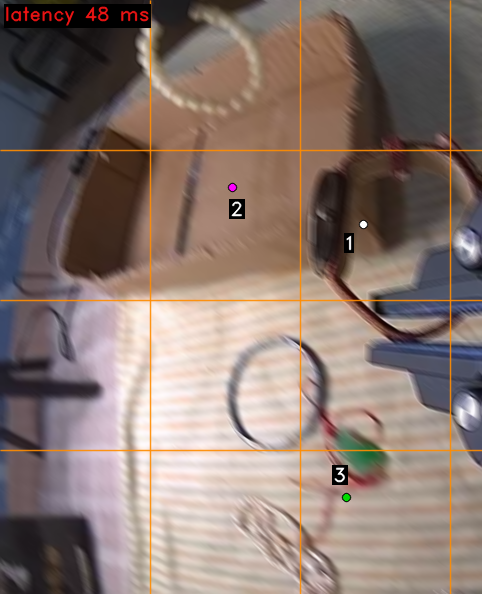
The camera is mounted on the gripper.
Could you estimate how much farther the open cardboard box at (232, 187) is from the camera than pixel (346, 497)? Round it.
5 inches.
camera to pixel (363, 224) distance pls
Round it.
8 inches.
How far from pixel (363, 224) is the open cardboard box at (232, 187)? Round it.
6 inches.
